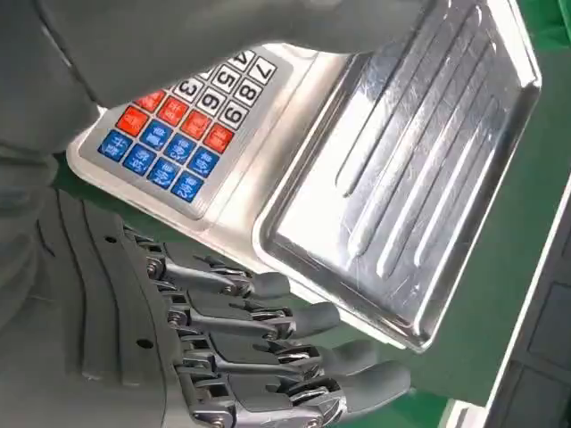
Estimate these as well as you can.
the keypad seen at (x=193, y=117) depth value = 22 cm
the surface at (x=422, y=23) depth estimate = 28 cm
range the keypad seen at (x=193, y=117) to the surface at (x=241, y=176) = 4 cm
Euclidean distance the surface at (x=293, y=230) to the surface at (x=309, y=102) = 8 cm
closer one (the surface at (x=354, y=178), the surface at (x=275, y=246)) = the surface at (x=275, y=246)
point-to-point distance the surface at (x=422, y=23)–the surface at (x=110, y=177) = 24 cm
